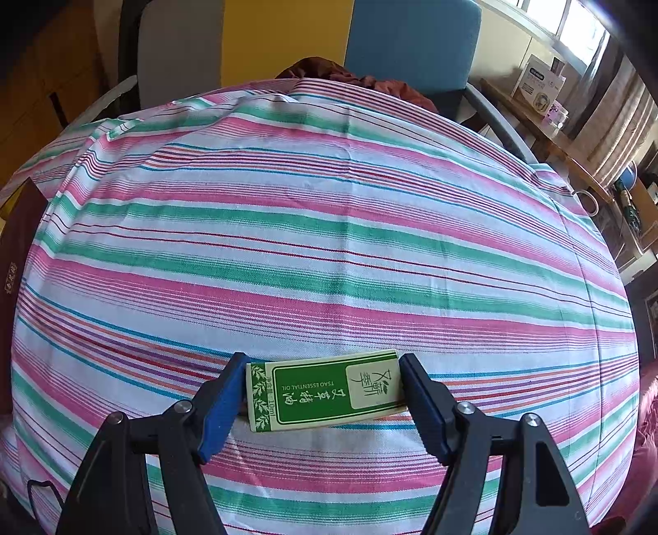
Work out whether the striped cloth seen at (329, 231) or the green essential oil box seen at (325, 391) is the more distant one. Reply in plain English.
Measured from the camera, the farther of the striped cloth seen at (329, 231) and the green essential oil box seen at (325, 391) is the striped cloth.
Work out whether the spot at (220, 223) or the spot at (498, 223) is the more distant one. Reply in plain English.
Measured from the camera, the farther of the spot at (220, 223) and the spot at (498, 223) is the spot at (498, 223).
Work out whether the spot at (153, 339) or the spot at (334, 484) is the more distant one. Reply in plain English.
Measured from the camera, the farther of the spot at (153, 339) and the spot at (334, 484) is the spot at (153, 339).
